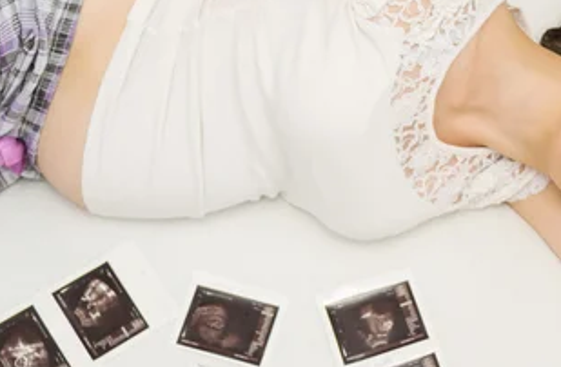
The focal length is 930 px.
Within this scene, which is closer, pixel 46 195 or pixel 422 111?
pixel 422 111

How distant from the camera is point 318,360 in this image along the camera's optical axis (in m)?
1.47

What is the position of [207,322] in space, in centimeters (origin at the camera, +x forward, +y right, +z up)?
(148, -12, -22)

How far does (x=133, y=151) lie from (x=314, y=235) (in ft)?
1.12

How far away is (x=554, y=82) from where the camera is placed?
1.34 metres

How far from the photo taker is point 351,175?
134cm

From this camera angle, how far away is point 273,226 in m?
1.55

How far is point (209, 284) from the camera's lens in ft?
4.92

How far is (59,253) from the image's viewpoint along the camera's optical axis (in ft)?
4.97

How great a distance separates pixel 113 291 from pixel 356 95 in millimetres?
524

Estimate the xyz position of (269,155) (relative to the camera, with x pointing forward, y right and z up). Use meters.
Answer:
(1.41, -0.02, 0.04)

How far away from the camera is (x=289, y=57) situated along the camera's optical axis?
1.31m

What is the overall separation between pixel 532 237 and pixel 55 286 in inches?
31.2

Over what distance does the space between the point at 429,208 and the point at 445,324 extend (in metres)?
0.20

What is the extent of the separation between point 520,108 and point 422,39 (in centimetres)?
19

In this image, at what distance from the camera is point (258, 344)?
4.83ft

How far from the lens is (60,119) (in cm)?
142

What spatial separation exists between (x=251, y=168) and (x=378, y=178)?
0.21m

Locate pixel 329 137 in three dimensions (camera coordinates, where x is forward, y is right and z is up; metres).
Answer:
(1.29, 0.07, 0.06)
